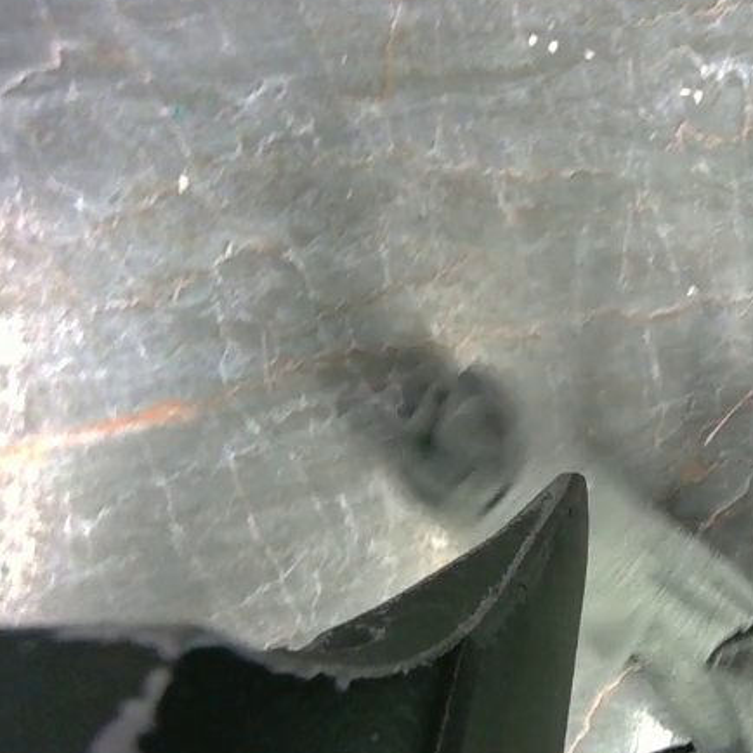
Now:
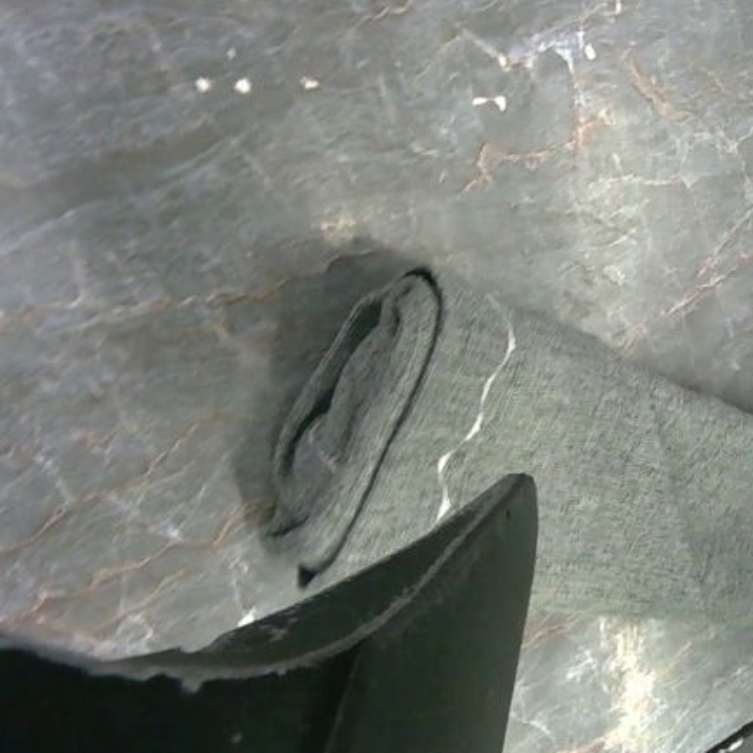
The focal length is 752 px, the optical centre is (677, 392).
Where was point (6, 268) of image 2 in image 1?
[402, 119]
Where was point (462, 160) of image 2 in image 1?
[667, 128]
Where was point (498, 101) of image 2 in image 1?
[696, 95]
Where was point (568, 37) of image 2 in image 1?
[747, 64]
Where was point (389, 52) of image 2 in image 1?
[638, 47]
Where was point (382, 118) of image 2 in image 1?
[625, 87]
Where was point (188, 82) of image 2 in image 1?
[524, 36]
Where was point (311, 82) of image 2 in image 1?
[590, 53]
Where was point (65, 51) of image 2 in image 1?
[469, 4]
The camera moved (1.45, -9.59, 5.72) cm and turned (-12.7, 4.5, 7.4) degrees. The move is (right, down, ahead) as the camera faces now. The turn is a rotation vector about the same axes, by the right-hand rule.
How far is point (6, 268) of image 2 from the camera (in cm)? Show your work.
In image 1: (402, 119)
Lens distortion: too large to triangulate
Estimated depth ~ 14.4 cm
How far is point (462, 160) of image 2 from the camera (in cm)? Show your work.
In image 1: (667, 128)
Lens distortion: small
Corrected for the turn = (667, 128) rotated by (12.7, -4.5, -7.4) degrees = (553, -73)
Disparity in y = -73 - 160 = -233 px
Pixels from centre = -73 - 392 = -465 px
Depth = (focal length * move down - pixels from centre * move ahead) / disparity = (752 * (-9.59) - (-465) * 5.72) / (-233) = (-7211.68 - (-2659.8)) / (-233) = -4551.88 / (-233) = 19.5 cm
